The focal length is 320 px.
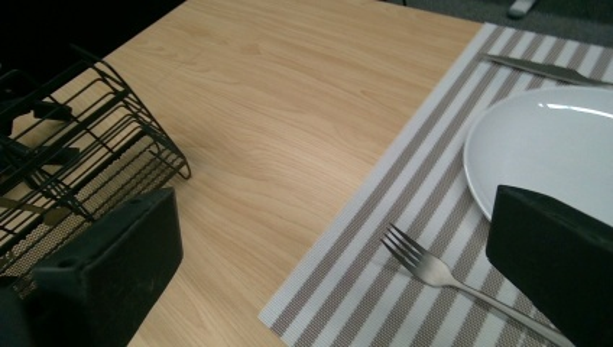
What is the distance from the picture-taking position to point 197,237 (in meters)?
0.303

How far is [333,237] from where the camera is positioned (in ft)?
0.921

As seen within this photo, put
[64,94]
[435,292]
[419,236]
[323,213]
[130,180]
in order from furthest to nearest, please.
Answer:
[64,94] > [130,180] > [323,213] > [419,236] > [435,292]

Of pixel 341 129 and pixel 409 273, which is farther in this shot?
pixel 341 129

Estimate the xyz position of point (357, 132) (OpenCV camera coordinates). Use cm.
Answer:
(5.7, -4.5, 34.4)

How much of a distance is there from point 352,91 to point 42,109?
40.9 cm

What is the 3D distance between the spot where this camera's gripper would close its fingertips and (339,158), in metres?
0.218

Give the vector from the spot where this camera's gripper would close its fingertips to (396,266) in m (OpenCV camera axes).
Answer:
(0.066, 0.070, 0.145)

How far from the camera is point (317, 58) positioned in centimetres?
42.6

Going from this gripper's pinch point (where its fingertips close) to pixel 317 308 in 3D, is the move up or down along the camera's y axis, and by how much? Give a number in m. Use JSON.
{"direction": "down", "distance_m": 0.101}

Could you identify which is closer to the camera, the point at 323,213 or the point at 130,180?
the point at 323,213

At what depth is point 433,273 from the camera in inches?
9.68

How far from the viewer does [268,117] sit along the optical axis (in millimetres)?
379

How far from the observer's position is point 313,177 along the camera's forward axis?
0.320 metres

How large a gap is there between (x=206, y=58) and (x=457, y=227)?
408 mm

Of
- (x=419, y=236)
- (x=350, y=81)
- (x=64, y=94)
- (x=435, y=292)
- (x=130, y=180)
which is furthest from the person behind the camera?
(x=64, y=94)

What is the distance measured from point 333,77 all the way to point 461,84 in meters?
0.151

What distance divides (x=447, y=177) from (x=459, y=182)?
0.011m

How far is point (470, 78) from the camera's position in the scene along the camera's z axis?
14.18 inches

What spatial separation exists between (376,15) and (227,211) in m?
0.358

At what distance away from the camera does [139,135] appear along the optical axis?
355 mm

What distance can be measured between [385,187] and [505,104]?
14.7cm

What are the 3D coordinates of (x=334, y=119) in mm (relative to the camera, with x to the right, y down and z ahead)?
(33, -62, 360)

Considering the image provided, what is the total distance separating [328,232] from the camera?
0.284 m

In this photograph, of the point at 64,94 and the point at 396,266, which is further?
the point at 64,94

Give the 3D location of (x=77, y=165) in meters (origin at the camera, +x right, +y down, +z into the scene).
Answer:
(-0.281, -0.009, 0.383)

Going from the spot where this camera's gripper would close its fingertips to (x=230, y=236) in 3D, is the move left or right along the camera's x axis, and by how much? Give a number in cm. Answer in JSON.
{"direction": "left", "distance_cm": 8.0}
